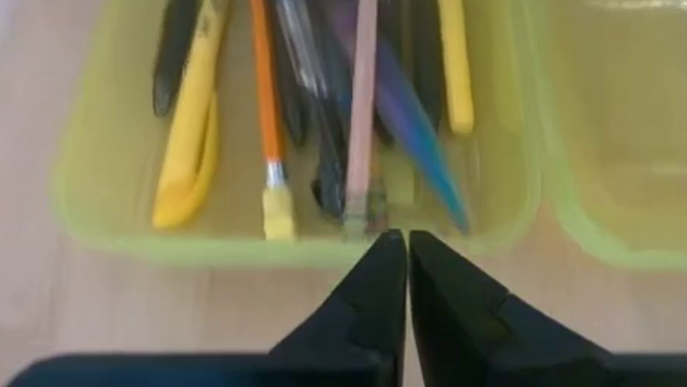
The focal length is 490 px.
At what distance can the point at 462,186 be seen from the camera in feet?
0.555

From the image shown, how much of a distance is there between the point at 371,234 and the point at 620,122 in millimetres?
105

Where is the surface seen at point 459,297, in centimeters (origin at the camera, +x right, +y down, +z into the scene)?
(1.7, 1.6, 7.2)

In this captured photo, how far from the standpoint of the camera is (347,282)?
0.078 metres

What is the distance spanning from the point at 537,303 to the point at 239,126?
0.122 meters

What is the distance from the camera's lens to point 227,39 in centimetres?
19.9

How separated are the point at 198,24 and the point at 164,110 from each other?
3.8 centimetres

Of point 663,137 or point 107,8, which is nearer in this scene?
point 663,137

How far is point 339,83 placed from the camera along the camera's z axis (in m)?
0.164

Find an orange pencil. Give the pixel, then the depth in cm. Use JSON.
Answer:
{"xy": [260, 74], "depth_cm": 18.1}

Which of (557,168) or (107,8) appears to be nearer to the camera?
(557,168)

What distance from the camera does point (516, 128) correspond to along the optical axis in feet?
0.581

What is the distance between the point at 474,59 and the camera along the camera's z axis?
0.189 meters

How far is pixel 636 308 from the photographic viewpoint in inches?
5.94

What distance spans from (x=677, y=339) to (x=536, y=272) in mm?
47

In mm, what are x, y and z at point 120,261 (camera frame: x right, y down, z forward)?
(-75, 23, 165)

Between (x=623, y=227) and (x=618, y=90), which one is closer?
(x=623, y=227)

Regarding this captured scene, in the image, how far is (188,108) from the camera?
0.568 feet
